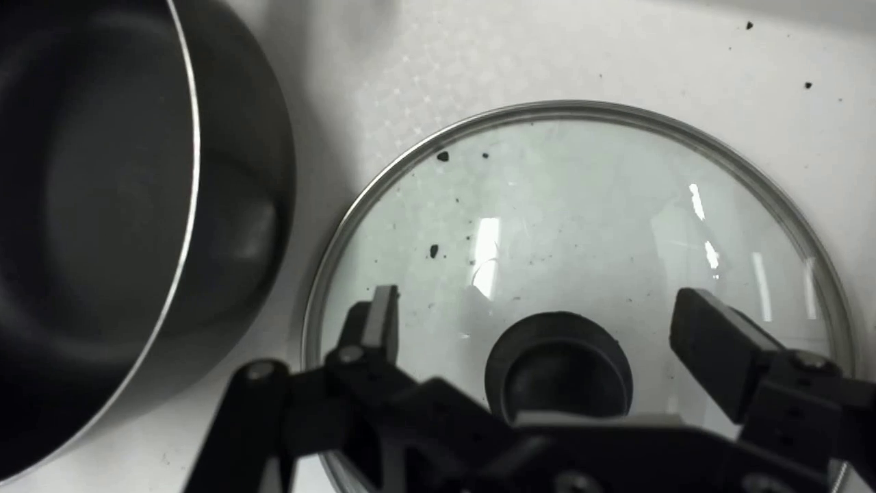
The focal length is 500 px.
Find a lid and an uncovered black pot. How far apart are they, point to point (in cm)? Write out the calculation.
Lid: pixel (570, 206), depth ≈ 24.2 cm
Uncovered black pot: pixel (147, 172), depth ≈ 28.4 cm
Difference in the image plane ≈ 23.0 cm
Depth difference = 28.4 − 24.2 = 4.2 cm
Straight-line distance = √(difference in the image plane² + depth difference²) = √(23.0² + 4.2²) = 23.4 cm
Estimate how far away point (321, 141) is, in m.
0.267
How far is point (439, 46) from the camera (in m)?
0.254
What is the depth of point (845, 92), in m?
0.222
